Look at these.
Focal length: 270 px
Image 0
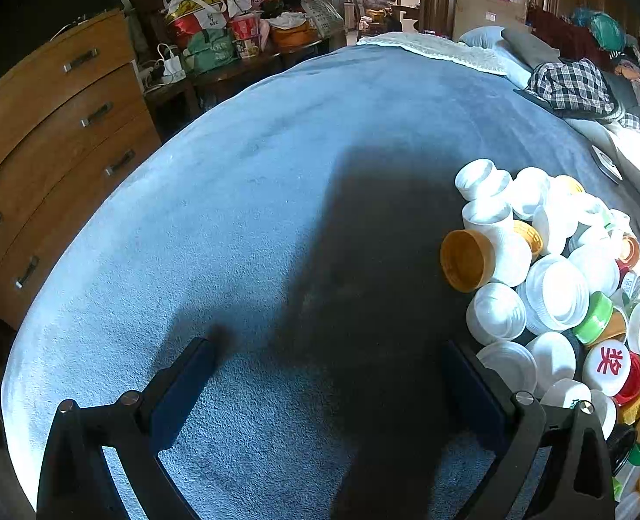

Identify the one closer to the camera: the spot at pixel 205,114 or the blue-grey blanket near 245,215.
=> The blue-grey blanket near 245,215 is nearer.
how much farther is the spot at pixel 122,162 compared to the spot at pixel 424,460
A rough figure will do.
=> It's 544 mm deeper.
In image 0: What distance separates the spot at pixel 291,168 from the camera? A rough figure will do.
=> I'd estimate 177 mm.
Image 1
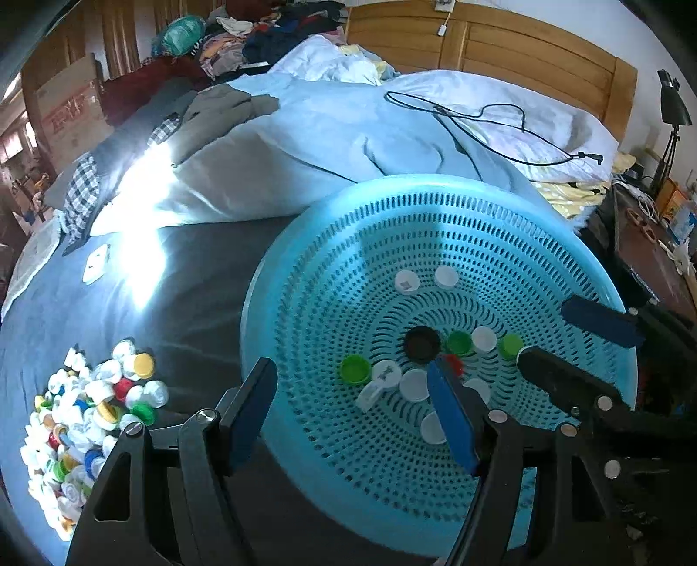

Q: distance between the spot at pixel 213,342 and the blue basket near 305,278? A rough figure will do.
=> My estimate is 146 mm.
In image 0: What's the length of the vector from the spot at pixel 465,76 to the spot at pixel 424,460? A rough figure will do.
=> ~606 mm
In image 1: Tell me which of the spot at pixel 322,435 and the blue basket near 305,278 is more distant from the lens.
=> The blue basket near 305,278 sits farther back.
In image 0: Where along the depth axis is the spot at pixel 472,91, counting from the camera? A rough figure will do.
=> Estimated at 322 mm.
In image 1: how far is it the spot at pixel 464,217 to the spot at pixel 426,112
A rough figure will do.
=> Around 294 mm, point to point.
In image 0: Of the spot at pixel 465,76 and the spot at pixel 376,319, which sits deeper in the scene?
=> The spot at pixel 465,76, by depth.
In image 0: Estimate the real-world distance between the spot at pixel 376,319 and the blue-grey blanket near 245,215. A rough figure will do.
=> Around 94 mm.
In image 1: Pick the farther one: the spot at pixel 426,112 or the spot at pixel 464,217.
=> The spot at pixel 426,112, I'd say.
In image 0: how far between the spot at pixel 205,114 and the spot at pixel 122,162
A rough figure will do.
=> roughly 611 mm
